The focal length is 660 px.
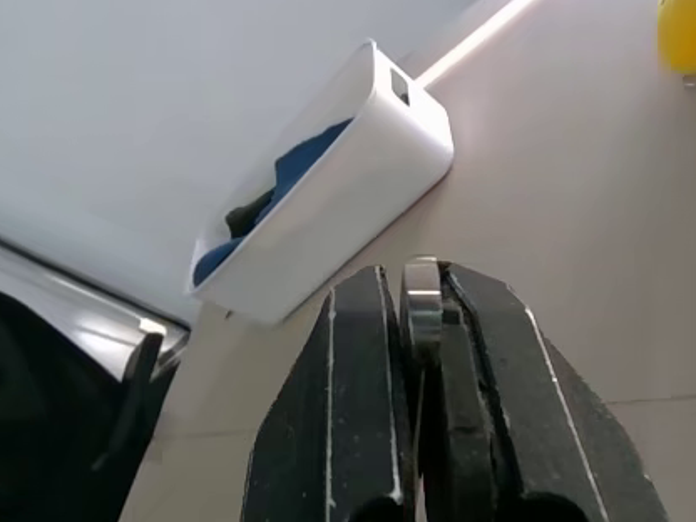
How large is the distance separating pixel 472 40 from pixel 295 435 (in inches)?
22.38

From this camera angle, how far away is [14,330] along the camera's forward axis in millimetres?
1130

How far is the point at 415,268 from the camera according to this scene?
0.267 ft

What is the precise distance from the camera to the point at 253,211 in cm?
56.5

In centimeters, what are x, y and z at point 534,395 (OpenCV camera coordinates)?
(1.8, 1.3, 6.6)

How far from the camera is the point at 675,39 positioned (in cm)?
30.3

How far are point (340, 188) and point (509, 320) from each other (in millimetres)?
380

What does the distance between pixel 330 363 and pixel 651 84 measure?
0.33 m

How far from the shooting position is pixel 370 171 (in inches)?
17.74

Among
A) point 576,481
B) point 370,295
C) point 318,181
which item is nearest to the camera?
point 576,481

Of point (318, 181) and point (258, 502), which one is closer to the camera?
point (258, 502)

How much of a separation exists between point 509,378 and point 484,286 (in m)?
0.02

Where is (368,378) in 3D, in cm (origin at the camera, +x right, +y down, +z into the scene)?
(0.2, 1.2, 6.9)

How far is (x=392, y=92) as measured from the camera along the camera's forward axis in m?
0.44

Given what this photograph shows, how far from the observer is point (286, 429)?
66 mm

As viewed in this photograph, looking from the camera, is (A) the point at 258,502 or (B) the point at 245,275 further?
(B) the point at 245,275

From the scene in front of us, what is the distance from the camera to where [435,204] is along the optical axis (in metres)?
0.46

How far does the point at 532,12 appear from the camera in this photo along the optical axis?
0.52 meters

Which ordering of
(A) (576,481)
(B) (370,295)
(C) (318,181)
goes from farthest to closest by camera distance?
(C) (318,181), (B) (370,295), (A) (576,481)

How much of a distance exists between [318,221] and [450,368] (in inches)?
16.09

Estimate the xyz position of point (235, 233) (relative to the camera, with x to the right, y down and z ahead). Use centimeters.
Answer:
(-10.0, -2.5, 58.3)

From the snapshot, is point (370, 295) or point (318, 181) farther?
point (318, 181)

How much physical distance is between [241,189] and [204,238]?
2.22 inches
